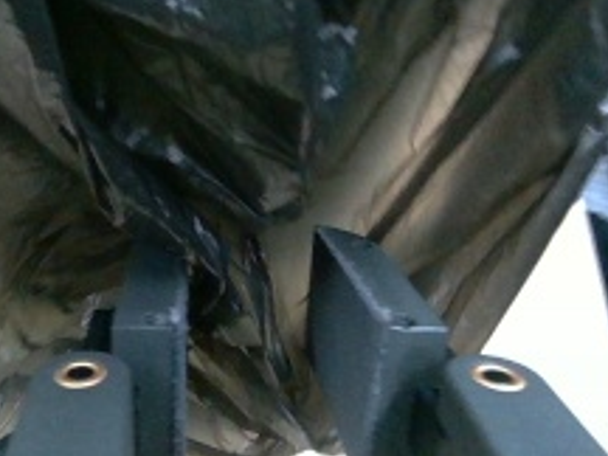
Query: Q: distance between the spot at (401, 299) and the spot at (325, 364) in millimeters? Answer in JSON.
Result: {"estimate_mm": 25}
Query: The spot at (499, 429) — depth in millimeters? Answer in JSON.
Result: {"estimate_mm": 71}
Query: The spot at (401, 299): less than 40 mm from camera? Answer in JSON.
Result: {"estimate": false}
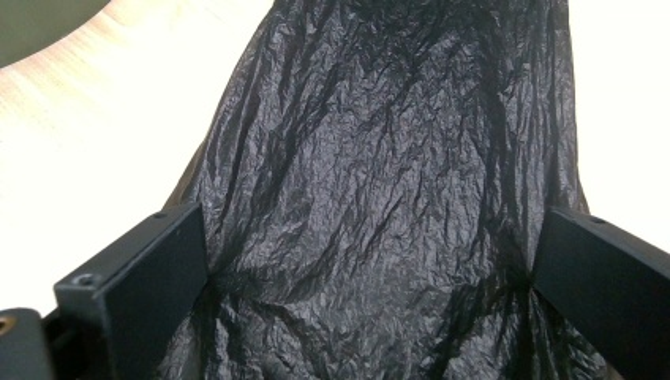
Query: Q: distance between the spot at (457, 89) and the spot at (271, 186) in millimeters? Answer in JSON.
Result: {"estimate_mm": 76}
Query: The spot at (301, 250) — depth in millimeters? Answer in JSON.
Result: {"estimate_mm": 102}
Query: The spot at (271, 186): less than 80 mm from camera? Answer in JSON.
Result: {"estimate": false}
